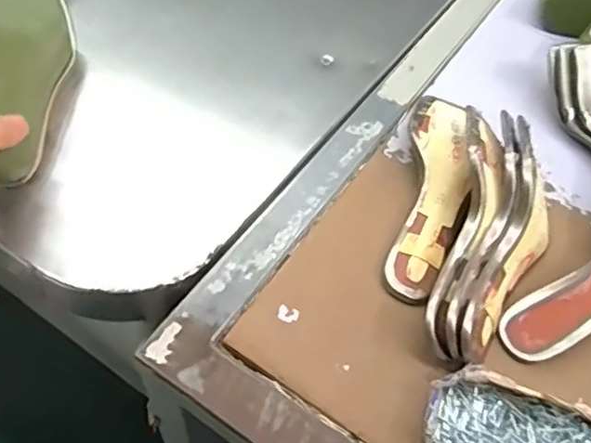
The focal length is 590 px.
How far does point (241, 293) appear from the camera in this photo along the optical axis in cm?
46.4

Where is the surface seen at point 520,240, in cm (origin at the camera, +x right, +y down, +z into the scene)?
(17.9, 1.5, 46.8)

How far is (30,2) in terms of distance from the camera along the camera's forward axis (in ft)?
1.867

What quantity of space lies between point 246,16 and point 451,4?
0.253m

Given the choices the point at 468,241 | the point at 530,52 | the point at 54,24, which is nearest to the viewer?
the point at 468,241

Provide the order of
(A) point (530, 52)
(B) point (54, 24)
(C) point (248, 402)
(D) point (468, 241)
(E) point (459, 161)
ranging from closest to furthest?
(C) point (248, 402) < (D) point (468, 241) < (E) point (459, 161) < (B) point (54, 24) < (A) point (530, 52)

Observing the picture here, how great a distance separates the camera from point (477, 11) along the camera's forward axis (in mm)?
709

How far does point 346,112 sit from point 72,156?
26.7cm

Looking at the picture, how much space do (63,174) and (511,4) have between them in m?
0.562

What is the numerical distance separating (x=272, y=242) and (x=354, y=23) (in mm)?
315

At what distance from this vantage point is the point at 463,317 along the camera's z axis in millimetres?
423

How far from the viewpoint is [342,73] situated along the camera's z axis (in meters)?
0.621

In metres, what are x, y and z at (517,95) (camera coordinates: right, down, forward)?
(0.237, -0.135, 0.622)

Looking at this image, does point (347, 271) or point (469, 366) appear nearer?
point (469, 366)

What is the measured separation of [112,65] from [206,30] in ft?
0.368

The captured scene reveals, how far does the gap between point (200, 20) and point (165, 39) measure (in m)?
0.047

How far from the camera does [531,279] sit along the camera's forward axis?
48.7 cm

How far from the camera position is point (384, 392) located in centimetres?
42.5

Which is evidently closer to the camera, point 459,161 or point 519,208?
point 519,208

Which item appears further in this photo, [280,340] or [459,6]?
[459,6]

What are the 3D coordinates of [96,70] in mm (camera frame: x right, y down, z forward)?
(-208, -159, 616)

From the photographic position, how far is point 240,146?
0.569 meters

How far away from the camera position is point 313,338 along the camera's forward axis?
0.444 metres
